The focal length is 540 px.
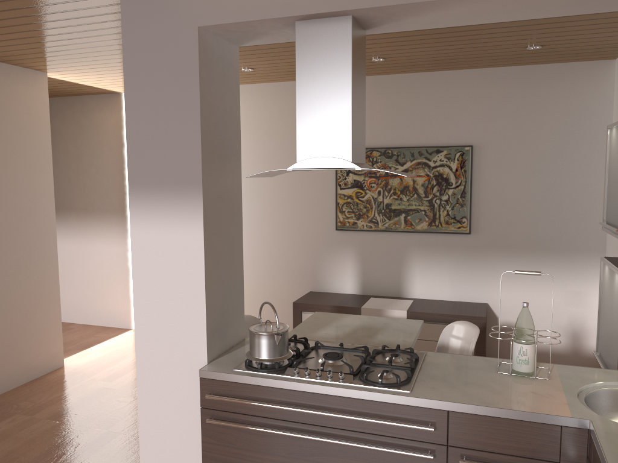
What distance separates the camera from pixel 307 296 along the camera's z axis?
5.19m

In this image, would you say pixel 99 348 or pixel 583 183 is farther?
pixel 99 348

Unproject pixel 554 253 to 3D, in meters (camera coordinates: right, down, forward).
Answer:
(2.15, 0.19, 4.67)

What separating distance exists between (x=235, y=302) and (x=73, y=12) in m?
1.88

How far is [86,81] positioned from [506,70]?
393cm

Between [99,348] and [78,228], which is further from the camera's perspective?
[78,228]

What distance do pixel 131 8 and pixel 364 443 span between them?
2166mm

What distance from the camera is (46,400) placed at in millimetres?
4287

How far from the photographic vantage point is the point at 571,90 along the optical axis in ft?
14.8

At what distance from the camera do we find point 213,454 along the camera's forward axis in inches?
96.4

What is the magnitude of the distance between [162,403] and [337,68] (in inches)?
69.9

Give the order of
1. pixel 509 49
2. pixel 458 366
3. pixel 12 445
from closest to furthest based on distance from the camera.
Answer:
pixel 458 366 < pixel 12 445 < pixel 509 49

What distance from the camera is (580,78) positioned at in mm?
4466

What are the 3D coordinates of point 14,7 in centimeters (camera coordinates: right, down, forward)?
(-160, -122, 292)

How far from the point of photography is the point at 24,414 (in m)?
4.03

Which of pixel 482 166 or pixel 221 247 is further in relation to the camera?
pixel 482 166

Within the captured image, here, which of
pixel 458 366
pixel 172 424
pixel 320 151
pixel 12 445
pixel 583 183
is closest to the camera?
pixel 320 151

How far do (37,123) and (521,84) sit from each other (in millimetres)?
4218

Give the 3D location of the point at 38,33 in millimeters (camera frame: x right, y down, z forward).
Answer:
(-1741, -1278, 3450)

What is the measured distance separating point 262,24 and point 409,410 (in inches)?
67.9

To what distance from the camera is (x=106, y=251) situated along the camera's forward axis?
6.24 m

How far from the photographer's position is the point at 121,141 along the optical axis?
6020 millimetres

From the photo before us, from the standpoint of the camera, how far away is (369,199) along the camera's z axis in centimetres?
515
